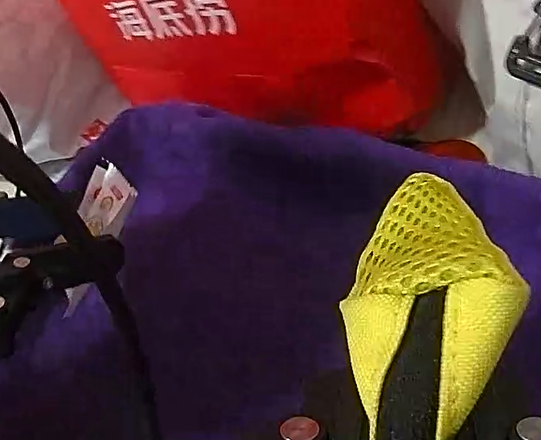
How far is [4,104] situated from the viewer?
323 millimetres

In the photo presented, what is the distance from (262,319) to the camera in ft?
0.701

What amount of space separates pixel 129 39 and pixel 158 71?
2.7 centimetres

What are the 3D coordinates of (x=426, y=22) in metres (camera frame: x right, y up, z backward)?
(0.064, 0.087, -0.197)

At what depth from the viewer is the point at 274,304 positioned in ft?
0.706

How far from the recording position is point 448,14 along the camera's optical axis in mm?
187

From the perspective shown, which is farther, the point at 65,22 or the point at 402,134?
the point at 65,22

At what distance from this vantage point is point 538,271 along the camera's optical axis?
16.0 centimetres

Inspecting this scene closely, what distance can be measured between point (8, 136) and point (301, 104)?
24.4 cm

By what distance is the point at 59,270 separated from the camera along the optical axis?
184 mm

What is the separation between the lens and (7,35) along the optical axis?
30.5 centimetres

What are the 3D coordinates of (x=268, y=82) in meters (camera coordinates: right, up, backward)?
(-0.003, 0.065, -0.234)

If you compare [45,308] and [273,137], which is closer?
[273,137]

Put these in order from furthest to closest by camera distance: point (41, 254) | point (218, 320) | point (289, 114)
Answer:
point (289, 114) → point (218, 320) → point (41, 254)

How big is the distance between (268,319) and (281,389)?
0.032 meters

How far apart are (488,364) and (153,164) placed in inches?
9.69

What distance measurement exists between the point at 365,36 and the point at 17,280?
0.163 meters

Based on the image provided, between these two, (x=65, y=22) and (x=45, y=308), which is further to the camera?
(x=65, y=22)

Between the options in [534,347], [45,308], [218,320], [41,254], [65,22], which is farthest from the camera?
[65,22]

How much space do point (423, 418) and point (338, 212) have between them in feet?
0.483

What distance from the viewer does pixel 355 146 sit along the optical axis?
0.204m

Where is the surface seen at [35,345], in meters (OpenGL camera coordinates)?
(-0.142, -0.071, -0.262)

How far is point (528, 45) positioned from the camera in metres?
0.139
